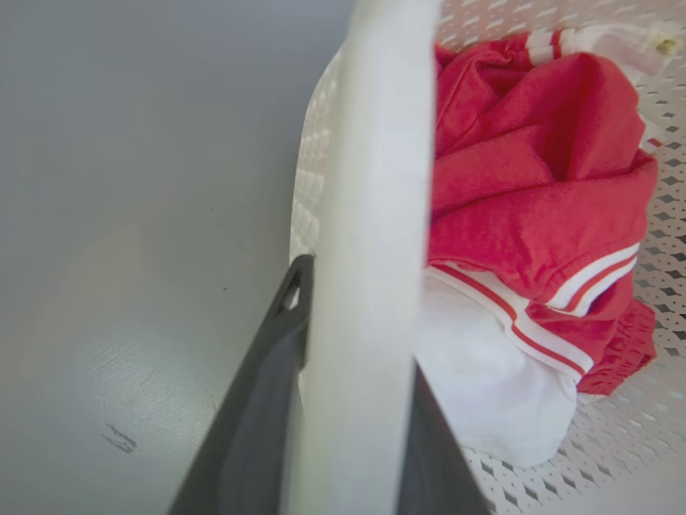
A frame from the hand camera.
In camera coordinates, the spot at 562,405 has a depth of 17.4 cm.
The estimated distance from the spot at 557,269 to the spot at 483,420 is 8.5 cm.
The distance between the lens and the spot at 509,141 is 13.6 cm.
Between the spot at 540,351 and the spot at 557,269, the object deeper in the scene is the spot at 540,351.
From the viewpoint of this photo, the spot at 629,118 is 13.4 cm away.
